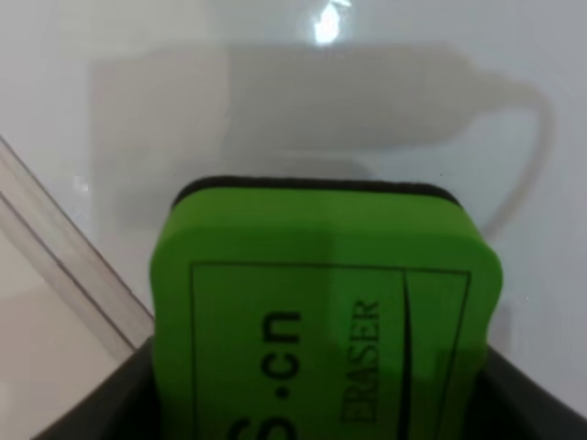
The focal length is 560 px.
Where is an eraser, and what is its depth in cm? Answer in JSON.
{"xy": [326, 312], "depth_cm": 9.0}
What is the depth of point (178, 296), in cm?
8.8
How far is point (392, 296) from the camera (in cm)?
8.9
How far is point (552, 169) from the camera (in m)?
0.189
